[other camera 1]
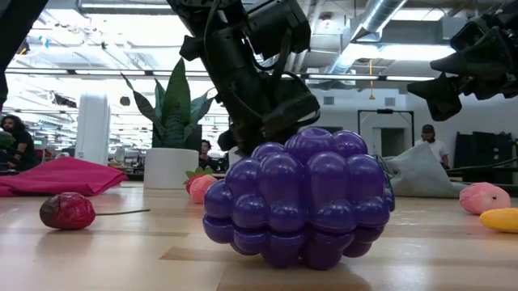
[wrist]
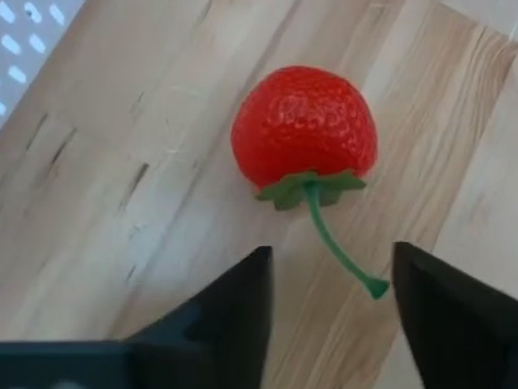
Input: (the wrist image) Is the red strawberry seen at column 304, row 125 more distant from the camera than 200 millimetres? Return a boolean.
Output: False
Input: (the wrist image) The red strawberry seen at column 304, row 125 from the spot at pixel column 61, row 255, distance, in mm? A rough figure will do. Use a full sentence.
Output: The vector from the red strawberry seen at column 304, row 125 to the spot at pixel column 61, row 255 has a length of 84 millimetres.
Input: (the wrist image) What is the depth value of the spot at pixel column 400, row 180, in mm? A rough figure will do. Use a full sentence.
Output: Measured from the camera, the spot at pixel column 400, row 180 is 129 millimetres away.
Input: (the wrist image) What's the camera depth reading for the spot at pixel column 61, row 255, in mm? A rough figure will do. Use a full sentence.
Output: From the lens, the spot at pixel column 61, row 255 is about 129 millimetres away.
